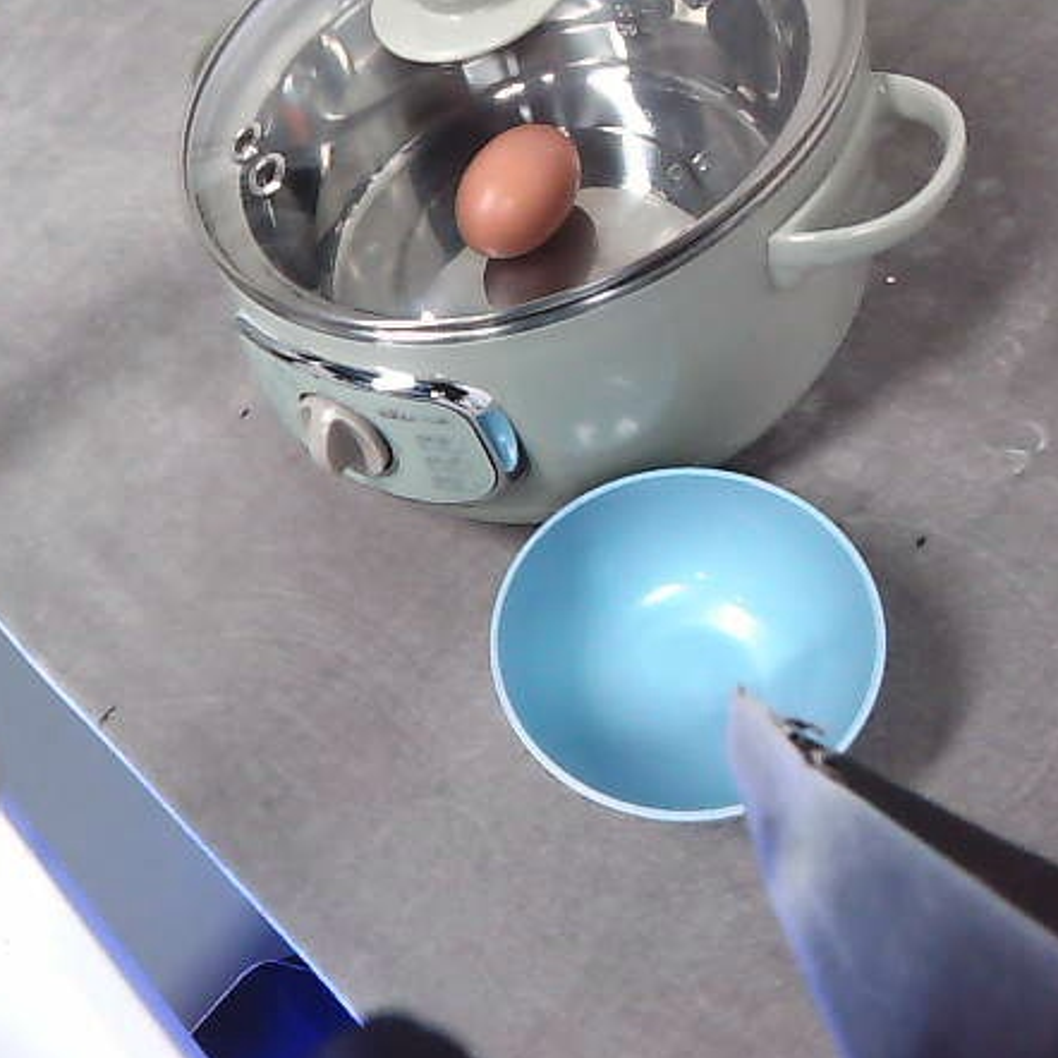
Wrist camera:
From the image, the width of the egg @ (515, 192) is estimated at 5.4 centimetres.
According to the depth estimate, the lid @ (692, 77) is 43.2 centimetres from the camera.
